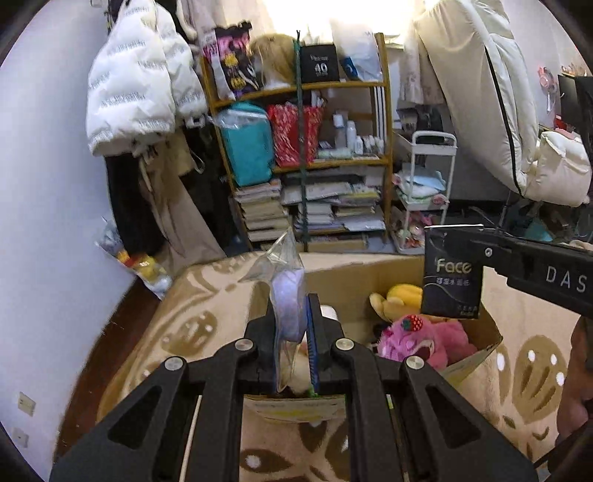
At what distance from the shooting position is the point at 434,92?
2.469 feet

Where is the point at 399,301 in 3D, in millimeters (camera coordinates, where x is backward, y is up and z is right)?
(-231, -67, 119)

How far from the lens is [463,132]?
68.3 centimetres

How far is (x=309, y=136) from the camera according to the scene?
817 millimetres

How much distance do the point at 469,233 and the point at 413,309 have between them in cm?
13.9

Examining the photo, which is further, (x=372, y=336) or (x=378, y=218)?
(x=378, y=218)

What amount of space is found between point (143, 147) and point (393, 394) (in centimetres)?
90.1

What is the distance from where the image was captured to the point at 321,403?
0.462 ft

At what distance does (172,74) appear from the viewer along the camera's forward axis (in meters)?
0.520

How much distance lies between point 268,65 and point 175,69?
36.5cm

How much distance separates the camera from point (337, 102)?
0.949 m

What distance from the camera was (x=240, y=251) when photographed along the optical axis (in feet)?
3.830

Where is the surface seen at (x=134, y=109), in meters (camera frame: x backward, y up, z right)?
(-0.428, 0.359, -0.431)

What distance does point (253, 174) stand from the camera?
2.867ft

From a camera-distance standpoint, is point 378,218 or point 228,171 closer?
point 228,171

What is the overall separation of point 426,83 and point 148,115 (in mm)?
1129

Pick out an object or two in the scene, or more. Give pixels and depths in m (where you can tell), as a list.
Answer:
- pink plush toy [426, 341]: 0.161 m
- wooden shelf [385, 122]: 0.796 m
- white puffer jacket [130, 93]: 0.409 m
- open cardboard box [400, 274]: 0.254 m
- yellow plush toy [400, 296]: 0.234 m
- clear plastic bag [287, 296]

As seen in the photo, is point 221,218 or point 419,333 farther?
point 221,218
